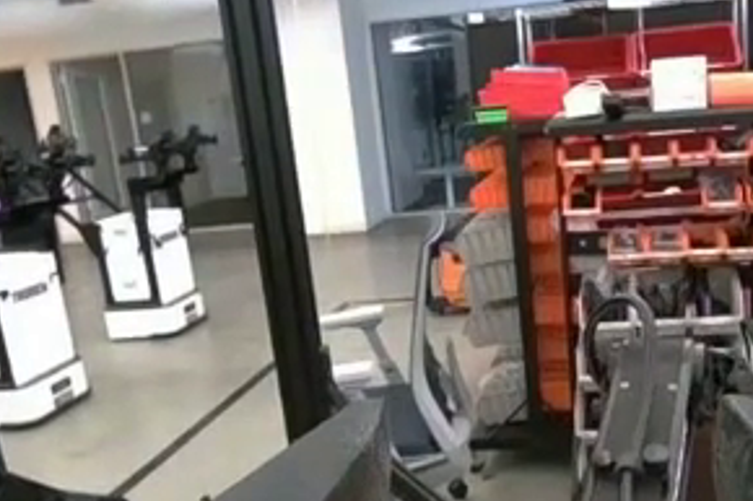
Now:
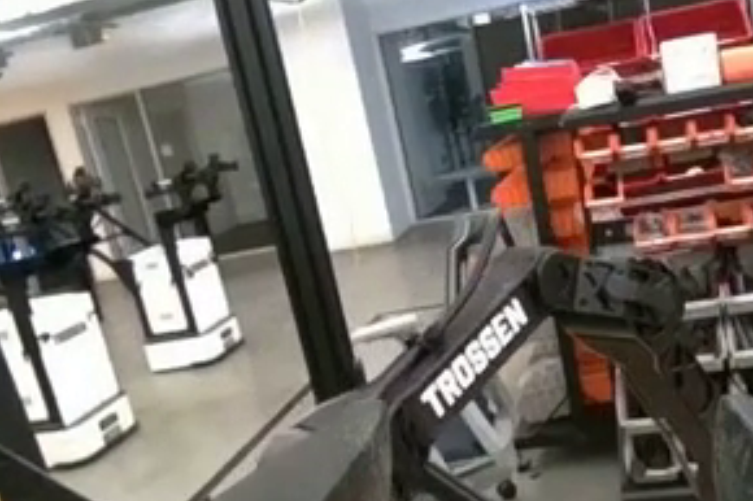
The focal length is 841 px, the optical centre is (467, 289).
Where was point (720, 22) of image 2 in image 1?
[711, 46]
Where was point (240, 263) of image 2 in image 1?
[210, 238]
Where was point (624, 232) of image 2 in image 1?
[598, 244]
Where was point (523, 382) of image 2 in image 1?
[483, 383]
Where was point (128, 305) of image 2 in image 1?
[92, 269]
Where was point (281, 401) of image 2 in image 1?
[240, 379]
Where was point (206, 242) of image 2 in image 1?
[177, 214]
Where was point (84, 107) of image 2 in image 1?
[65, 65]
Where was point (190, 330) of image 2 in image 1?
[153, 301]
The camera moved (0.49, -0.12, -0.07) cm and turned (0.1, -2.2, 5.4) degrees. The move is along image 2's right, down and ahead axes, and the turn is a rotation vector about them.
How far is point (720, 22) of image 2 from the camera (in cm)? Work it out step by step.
Same point in image 1: (711, 46)
Lens distortion: small
With the camera's turn undone = (711, 46) rotated by (-0.1, 2.2, -5.4) degrees = (722, 21)
Disparity in x = 722 − 720 = 2 px, too small to triangulate
Depth by eye ≈ 367.3 cm
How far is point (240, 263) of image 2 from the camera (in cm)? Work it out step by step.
Same point in image 1: (210, 238)
Lens distortion: small
With the camera's turn undone = (210, 238) rotated by (-0.1, 2.2, -5.4) degrees = (241, 263)
Disparity in x = 241 − 240 = 1 px, too small to triangulate
Depth by eye ≈ 553.5 cm
